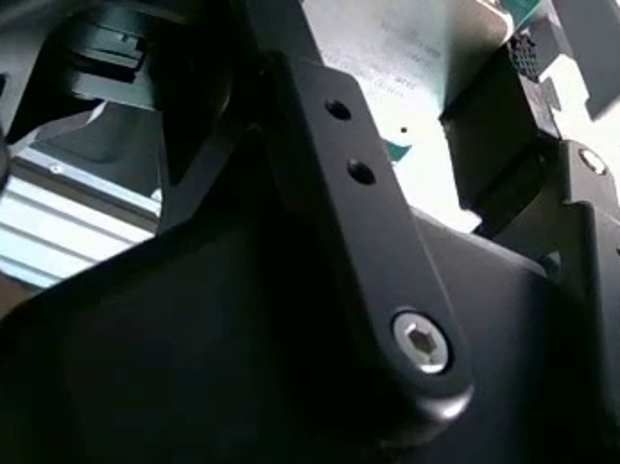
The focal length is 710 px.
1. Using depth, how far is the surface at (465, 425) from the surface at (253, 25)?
Roughly 0.062 meters in a straight line.
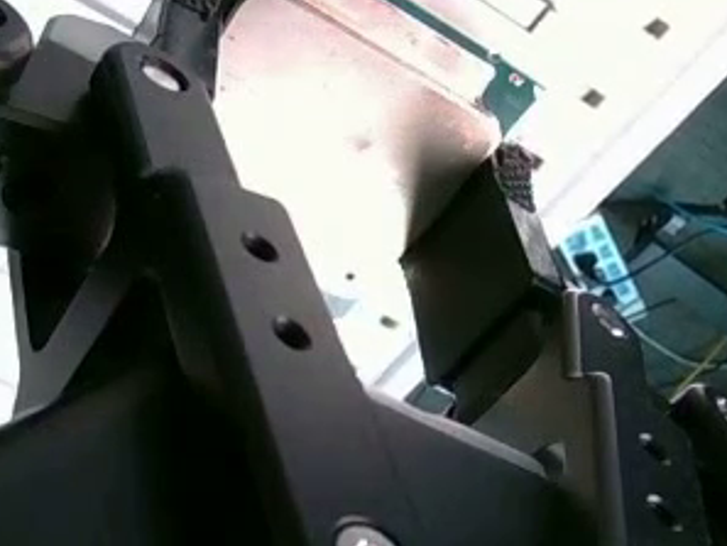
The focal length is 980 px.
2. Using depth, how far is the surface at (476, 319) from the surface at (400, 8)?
Roughly 0.049 meters in a straight line.
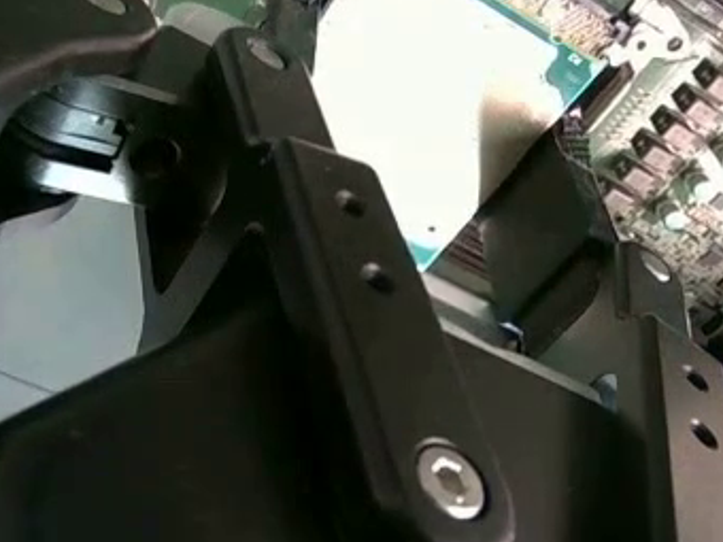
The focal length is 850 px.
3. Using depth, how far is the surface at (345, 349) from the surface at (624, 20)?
Roughly 0.225 meters in a straight line.
